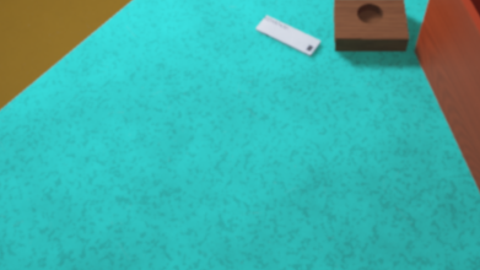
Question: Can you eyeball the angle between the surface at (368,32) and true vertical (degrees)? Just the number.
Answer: 88

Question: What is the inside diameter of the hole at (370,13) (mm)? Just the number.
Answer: 28

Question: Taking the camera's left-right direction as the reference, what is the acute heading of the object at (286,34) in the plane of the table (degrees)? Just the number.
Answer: 34

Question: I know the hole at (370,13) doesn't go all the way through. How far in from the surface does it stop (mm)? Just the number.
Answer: 11

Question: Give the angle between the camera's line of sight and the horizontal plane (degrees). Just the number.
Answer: 61

